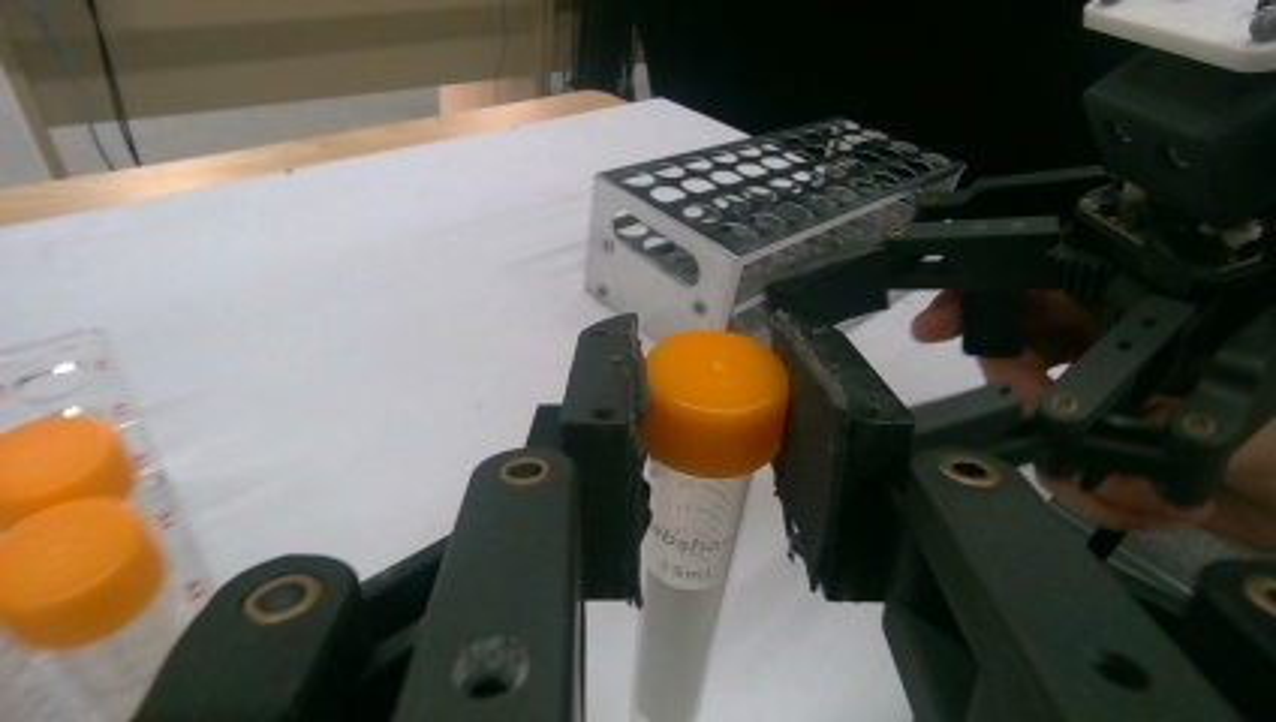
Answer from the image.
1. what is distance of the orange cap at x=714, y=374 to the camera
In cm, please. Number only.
9.9
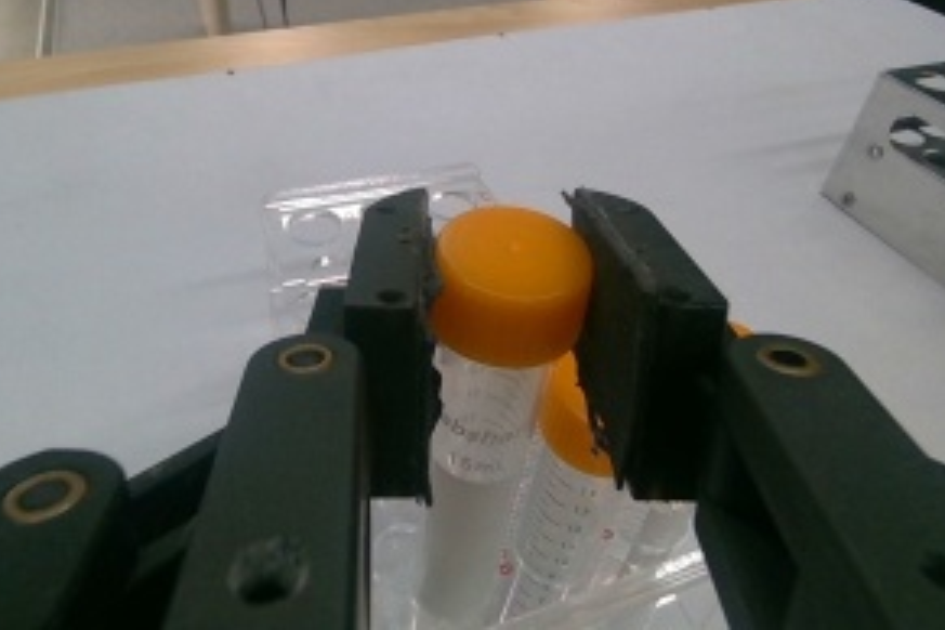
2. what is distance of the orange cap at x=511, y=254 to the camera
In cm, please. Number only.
9.9
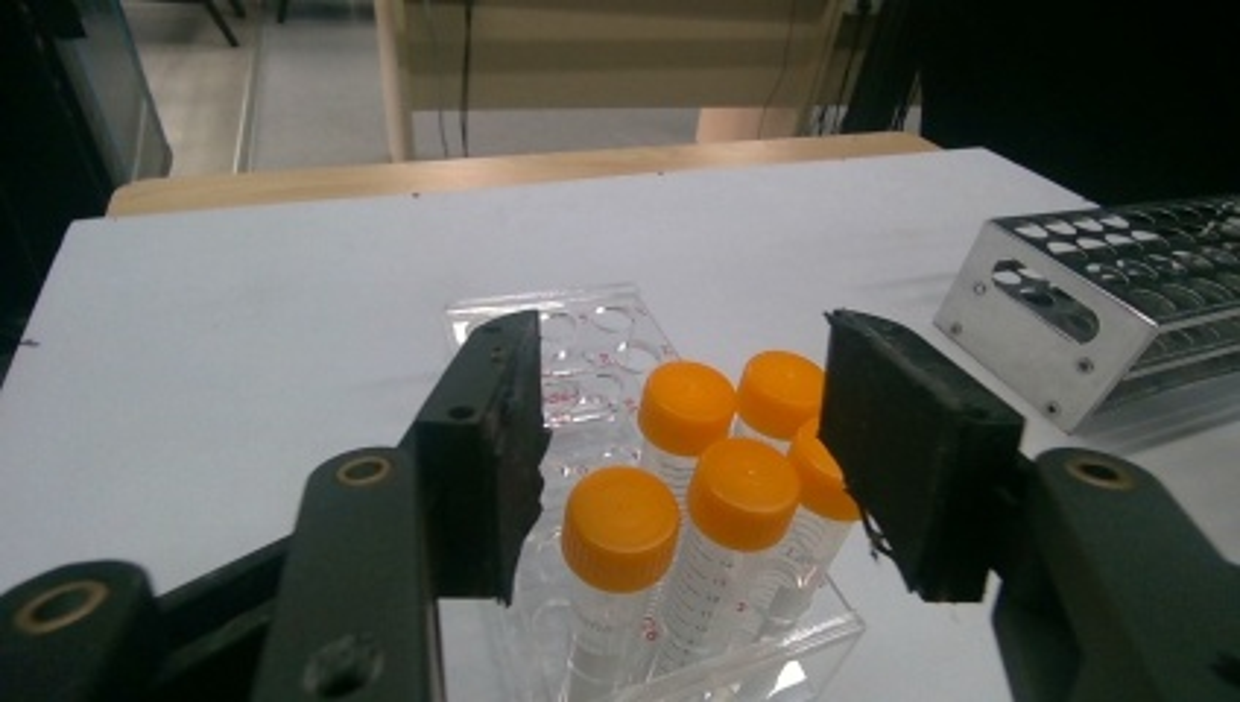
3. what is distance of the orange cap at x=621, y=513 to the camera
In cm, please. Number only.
11.3
